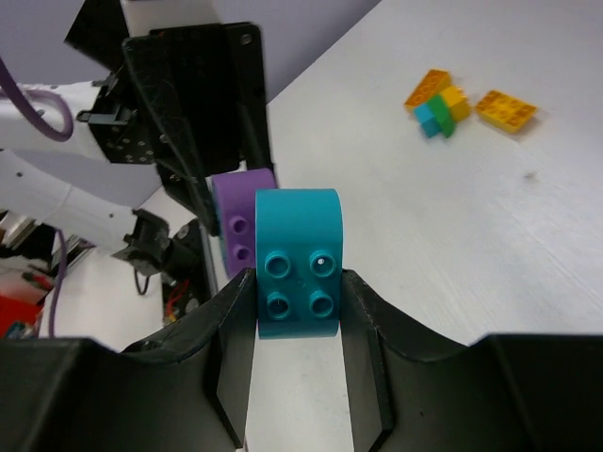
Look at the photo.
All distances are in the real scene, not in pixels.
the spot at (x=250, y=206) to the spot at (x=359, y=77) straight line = 20.2 inches
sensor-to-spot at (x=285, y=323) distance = 5.4 inches
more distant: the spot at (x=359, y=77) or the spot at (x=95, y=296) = the spot at (x=95, y=296)
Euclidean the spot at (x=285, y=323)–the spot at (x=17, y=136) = 14.2 inches
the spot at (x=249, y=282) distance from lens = 5.0 inches
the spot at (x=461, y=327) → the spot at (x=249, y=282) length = 12.1 inches
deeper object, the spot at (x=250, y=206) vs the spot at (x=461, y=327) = the spot at (x=461, y=327)
